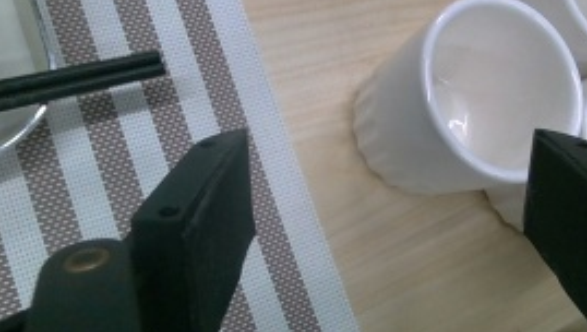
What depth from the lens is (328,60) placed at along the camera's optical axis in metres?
0.206

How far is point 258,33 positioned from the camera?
0.655 feet

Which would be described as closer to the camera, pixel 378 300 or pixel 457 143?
pixel 457 143

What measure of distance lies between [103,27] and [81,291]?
0.147 m

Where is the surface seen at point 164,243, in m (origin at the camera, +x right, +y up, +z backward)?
(-0.018, -0.011, -0.071)

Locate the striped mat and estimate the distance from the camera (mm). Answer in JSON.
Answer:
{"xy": [97, 167], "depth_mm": 179}

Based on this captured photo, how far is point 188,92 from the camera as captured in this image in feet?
0.622

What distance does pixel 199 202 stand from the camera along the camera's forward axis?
77mm

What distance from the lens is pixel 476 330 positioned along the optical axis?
205mm

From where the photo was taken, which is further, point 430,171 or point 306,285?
point 306,285

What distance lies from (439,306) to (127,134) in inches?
5.73

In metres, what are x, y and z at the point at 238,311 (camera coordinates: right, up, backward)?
(-0.020, -0.054, -0.184)

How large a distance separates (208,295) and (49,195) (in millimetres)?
119

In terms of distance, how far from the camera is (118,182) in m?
0.180

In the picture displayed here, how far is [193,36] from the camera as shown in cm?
19.3

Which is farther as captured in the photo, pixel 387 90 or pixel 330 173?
pixel 330 173

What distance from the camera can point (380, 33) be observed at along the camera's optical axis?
21.4 cm

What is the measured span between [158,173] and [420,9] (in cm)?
14.2
